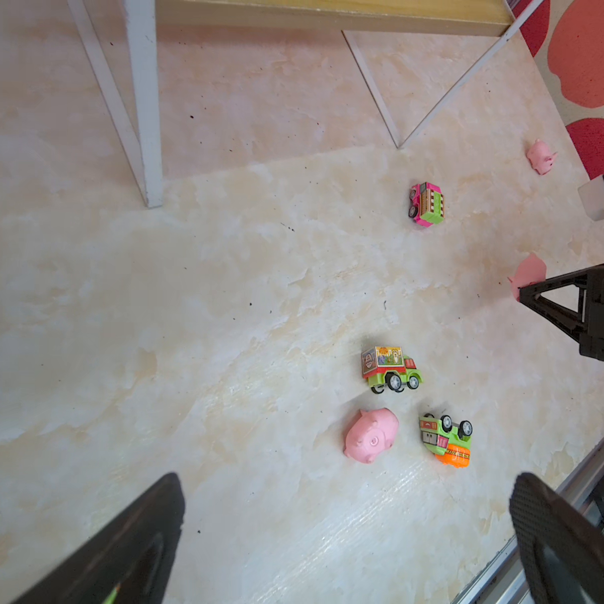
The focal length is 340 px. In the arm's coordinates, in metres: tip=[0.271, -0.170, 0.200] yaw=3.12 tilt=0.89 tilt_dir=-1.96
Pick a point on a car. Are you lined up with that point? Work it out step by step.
Car: pixel (445, 437)
Where the gripper would land, going straight down: (245, 449)
Error right in the image: about 0.173 m
Error up in the image: about 0.005 m
Image right, in the arm's axes = (cos(yaw), sin(yaw)) = (cos(3.12), sin(3.12)) = (-1.000, 0.022)
Image up, in the arm's axes = (-sin(yaw), cos(yaw)) = (-0.022, -1.000)
Move = error right * image right + error up * image up = 0.173 * (-1.000, 0.022) + 0.005 * (-0.022, -1.000) = (-0.173, -0.001) m
Target = tip + move = (0.271, -0.170) + (-0.173, -0.001) = (0.098, -0.171) m
Distance to move = sqrt((-0.173)^2 + (-0.001)^2) = 0.173 m
Lined up (within 0.02 m)? 0.173 >= 0.02, so no
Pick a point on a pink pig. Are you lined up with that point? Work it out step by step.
Pink pig: pixel (372, 435)
Where the gripper would land, going straight down: (245, 449)
Error right in the image: about 0.096 m
Error up in the image: about 0.008 m
Image right, in the arm's axes = (cos(yaw), sin(yaw)) = (cos(3.12), sin(3.12)) = (-1.000, 0.022)
Image up, in the arm's axes = (-sin(yaw), cos(yaw)) = (-0.022, -1.000)
Move = error right * image right + error up * image up = 0.096 * (-1.000, 0.022) + 0.008 * (-0.022, -1.000) = (-0.096, -0.006) m
Target = tip + move = (0.271, -0.170) + (-0.096, -0.006) = (0.175, -0.176) m
Distance to move = sqrt((-0.096)^2 + (-0.006)^2) = 0.096 m
Lined up (within 0.02 m)? 0.096 >= 0.02, so no
